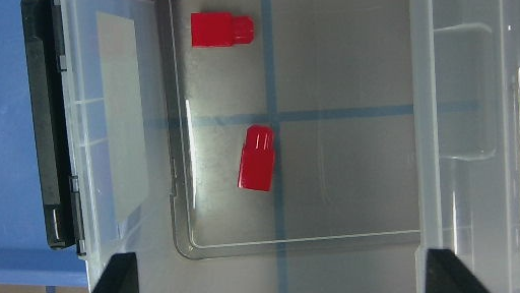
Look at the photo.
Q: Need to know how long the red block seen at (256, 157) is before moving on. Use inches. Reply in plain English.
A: It comes to about 2.4 in.
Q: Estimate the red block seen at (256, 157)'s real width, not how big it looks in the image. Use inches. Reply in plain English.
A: Close to 1.3 in.
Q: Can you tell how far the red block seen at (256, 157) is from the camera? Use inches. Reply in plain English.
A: That's 17.2 in.
